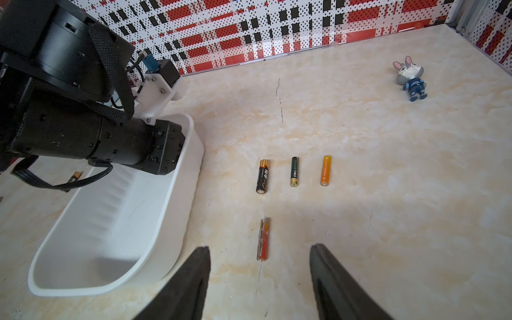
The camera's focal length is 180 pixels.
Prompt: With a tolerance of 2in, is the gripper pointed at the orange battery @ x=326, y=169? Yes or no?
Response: No.

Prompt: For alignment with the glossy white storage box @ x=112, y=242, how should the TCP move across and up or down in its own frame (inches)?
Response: Left 9in, down 6in.

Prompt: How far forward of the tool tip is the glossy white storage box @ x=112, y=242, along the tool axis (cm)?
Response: Roughly 13cm.

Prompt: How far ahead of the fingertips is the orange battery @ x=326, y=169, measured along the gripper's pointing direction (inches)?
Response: Roughly 6in.

